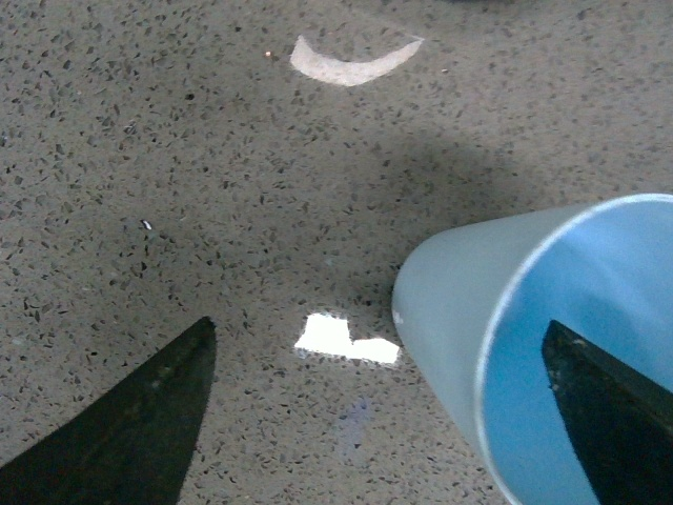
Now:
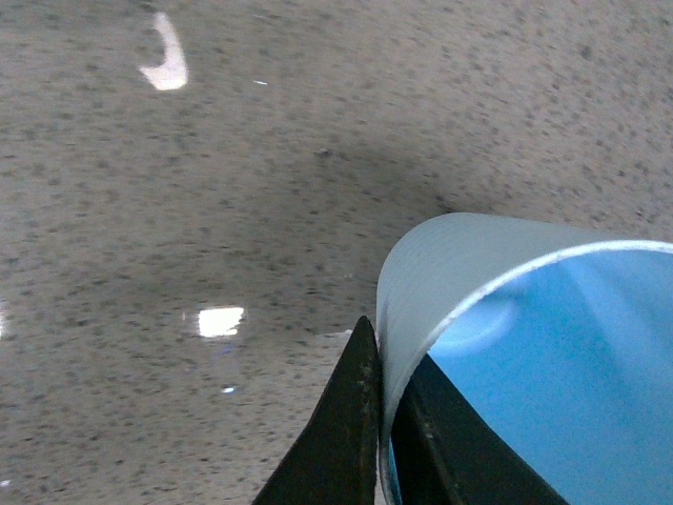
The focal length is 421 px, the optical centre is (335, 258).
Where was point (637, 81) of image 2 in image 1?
out of view
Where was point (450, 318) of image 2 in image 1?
moved
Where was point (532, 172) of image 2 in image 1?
out of view
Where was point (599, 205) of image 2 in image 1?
out of view
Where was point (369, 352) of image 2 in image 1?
on the gripper
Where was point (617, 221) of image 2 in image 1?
out of view
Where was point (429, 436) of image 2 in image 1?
on the gripper
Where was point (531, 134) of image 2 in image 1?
out of view
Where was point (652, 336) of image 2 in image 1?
out of view
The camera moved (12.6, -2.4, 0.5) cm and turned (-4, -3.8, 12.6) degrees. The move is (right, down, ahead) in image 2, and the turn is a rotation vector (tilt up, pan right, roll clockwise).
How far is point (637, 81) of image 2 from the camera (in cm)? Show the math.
Same point in image 1: out of view, so can't triangulate
Depth by eye ≈ 18.1 cm
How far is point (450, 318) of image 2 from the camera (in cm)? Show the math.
Same point in image 1: it moved, so can't triangulate
Depth by eye ≈ 7.0 cm
